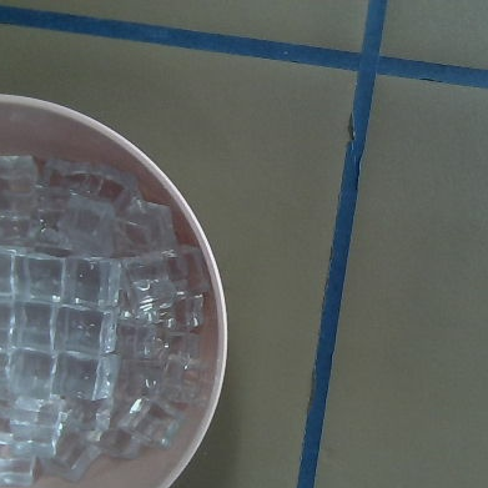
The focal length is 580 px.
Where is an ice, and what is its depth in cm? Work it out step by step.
Location: (5, 461)
Opposite edges: (7, 433), (7, 486)
Size in pixels = 486 - 433 = 53 px
Real size ~ 2.7 cm
Depth = focal length * real size / size in pixels = 580 * 2.7 / 53 = 29.5 cm
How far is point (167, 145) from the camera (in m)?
0.336
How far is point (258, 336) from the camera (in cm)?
34.2
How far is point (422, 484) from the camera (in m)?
0.346
